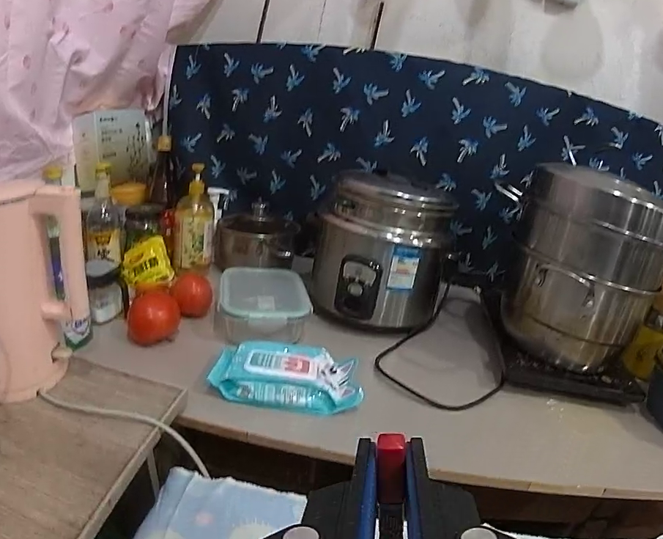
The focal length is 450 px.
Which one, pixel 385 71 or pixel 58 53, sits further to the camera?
pixel 385 71

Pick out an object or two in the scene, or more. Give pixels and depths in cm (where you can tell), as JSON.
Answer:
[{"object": "steel rice cooker", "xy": [382, 261], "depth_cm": 73.3}, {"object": "red chopstick", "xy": [390, 518]}, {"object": "pale grey countertop", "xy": [536, 437], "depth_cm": 55.8}]

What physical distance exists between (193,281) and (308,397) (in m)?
0.320

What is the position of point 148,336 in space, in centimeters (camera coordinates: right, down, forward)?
(-28.1, 9.4, 64.3)

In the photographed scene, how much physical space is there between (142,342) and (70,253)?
0.247 meters

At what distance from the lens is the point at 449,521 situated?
0.254ft

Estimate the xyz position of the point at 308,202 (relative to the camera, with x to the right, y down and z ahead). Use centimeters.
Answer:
(-5.7, -15.9, 105.7)

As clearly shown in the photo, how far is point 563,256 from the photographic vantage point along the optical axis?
0.625 m

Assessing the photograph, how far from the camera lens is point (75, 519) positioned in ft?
1.027

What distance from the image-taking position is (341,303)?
766 mm

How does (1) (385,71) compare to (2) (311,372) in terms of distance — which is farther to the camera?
(1) (385,71)

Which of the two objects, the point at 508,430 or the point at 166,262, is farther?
the point at 166,262

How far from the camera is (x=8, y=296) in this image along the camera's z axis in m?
0.409

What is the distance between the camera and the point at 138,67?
85.5cm

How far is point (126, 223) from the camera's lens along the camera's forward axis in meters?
0.805

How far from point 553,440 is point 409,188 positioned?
0.465 metres

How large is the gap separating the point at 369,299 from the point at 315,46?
58.1 centimetres

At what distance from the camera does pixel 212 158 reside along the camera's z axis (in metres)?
1.067
